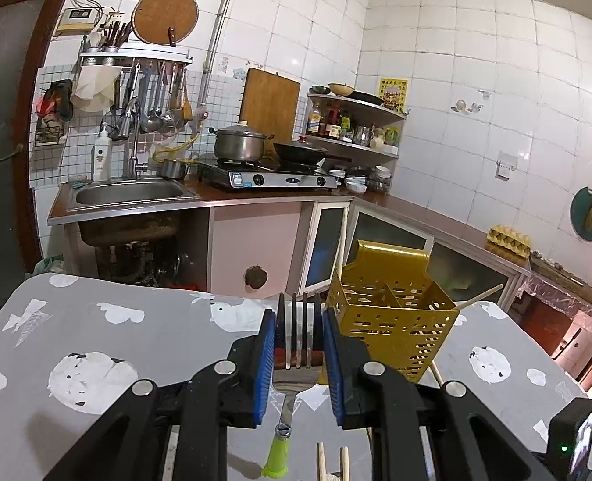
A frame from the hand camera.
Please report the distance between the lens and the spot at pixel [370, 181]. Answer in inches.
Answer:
77.2 inches
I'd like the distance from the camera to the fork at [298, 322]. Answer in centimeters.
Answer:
11.7 centimeters
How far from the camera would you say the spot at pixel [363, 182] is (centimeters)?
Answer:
196.9 centimeters
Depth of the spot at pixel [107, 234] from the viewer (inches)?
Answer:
31.4 inches
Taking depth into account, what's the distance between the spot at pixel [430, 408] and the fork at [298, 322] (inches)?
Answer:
2.7 inches
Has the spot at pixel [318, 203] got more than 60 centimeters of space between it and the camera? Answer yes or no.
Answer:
yes
